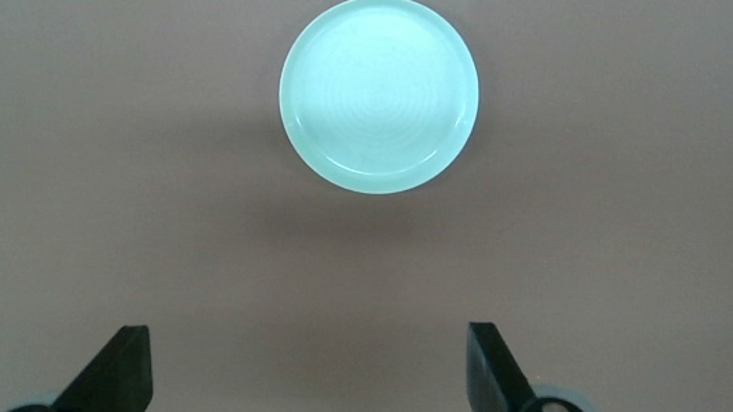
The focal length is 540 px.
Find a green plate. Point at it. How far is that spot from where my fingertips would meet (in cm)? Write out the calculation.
Where the fingertips would meet: pixel (310, 336), depth ≈ 16.4 cm
Green plate: pixel (377, 96), depth ≈ 51.2 cm
Ahead = object depth − fingertip depth = 51.2 − 16.4 = 34.8 cm
Right of the fingertips ≈ 4.2 cm
Down from the fingertips ≈ -9.8 cm
Distance = √(ahead² + right² + down²) = √(34.8² + 4.2² + (-9.8)²) = 36.4 cm
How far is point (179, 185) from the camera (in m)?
0.534
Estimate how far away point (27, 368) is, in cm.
57.7
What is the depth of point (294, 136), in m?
0.512
